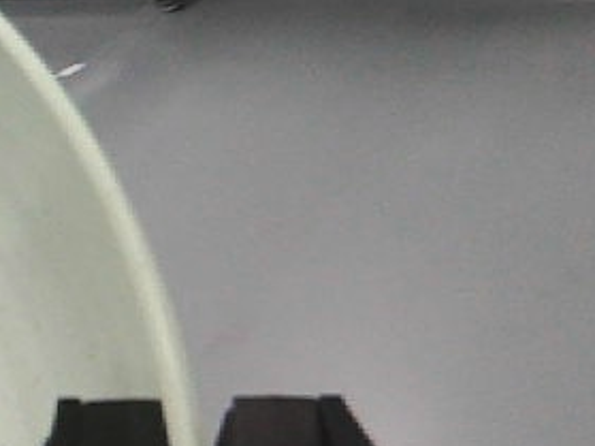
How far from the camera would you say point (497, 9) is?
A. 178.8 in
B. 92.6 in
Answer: B.
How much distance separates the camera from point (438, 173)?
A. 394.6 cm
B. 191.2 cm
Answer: B.
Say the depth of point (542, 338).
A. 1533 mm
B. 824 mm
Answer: A.
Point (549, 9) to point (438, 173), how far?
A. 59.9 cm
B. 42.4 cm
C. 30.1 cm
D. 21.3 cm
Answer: A.
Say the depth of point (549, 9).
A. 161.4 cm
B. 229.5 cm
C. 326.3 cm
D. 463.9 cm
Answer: B.
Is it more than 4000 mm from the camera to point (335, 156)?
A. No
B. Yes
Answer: A.
